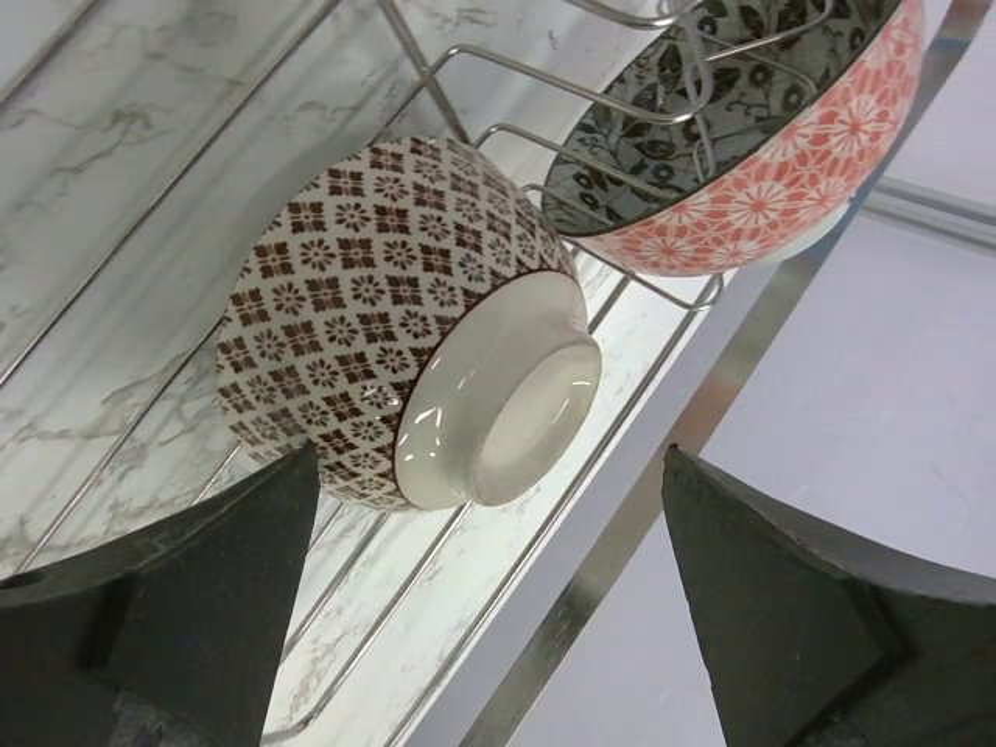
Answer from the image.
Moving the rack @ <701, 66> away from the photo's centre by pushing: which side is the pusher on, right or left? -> Left
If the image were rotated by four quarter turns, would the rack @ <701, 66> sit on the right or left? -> Right
